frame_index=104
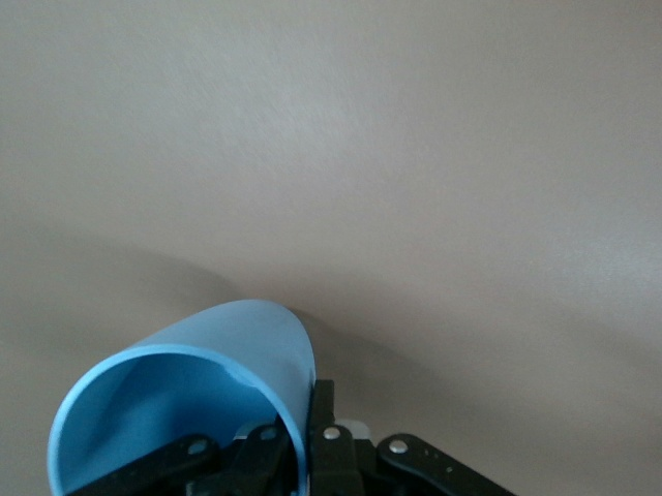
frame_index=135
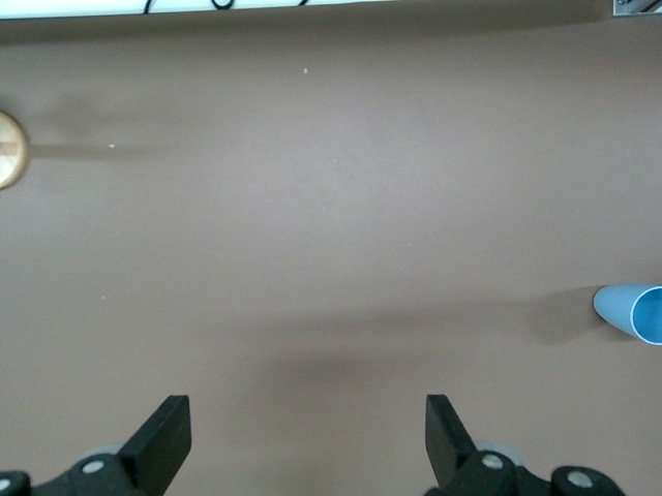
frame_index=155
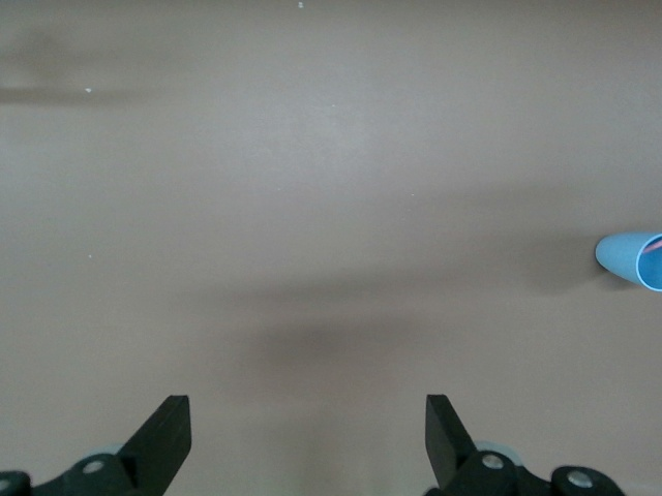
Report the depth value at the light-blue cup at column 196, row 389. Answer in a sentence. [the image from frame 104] The light-blue cup at column 196, row 389 sits 194mm from the camera.
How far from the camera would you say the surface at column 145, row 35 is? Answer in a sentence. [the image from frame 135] The scene depth at the surface at column 145, row 35 is 617mm.
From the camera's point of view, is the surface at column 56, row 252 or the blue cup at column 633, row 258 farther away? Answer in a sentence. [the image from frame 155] Between the blue cup at column 633, row 258 and the surface at column 56, row 252, the more distant from the lens is the surface at column 56, row 252.
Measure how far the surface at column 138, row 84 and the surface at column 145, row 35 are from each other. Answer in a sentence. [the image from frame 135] From the surface at column 138, row 84 to the surface at column 145, row 35 it is 75mm.
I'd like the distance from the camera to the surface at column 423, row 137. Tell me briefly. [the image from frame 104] The surface at column 423, row 137 sits 246mm from the camera.
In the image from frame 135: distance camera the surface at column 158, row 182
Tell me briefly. The depth of the surface at column 158, row 182 is 634mm.
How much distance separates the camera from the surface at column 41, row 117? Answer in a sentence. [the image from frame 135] The surface at column 41, row 117 lies at roughly 632mm from the camera.
